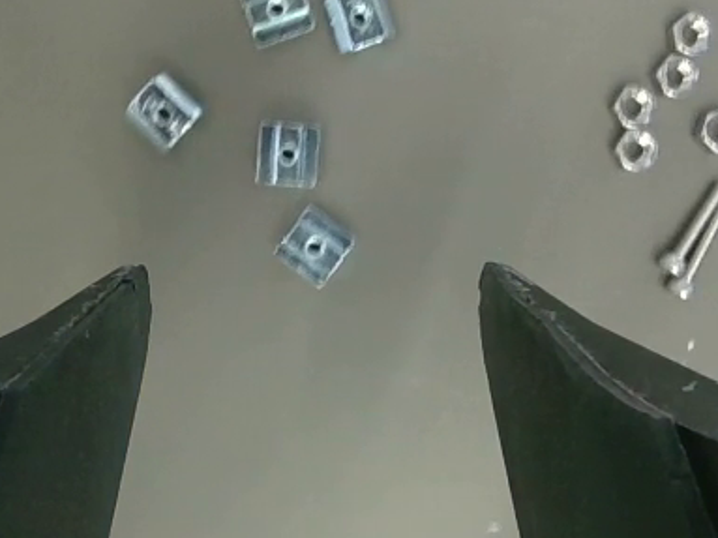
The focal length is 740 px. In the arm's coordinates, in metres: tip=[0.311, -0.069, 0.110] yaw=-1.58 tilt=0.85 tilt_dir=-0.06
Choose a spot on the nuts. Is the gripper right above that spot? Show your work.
Nuts: at (287, 152)
Where the gripper would land: (299, 240)
Gap right in the image ≈ -0.004 m
Gap up in the image ≈ 0.029 m
Image right, in the arm's axes = (cos(yaw), sin(yaw)) = (cos(-1.58), sin(-1.58)) = (-0.009, -1.000)
Image up, in the arm's axes = (-sin(yaw), cos(yaw)) = (1.000, -0.009)
Move = gap right × image right + gap up × image up = -0.004 × (-0.009, -1.000) + 0.029 × (1.000, -0.009) = (0.029, 0.004) m
Target = tip + move = (0.311, -0.069) + (0.029, 0.004) = (0.340, -0.065) m
Length of the move = √(0.029² + 0.004²) = 0.029 m
Lined up (within 0.02 m)? 0.029 ≥ 0.02, so no
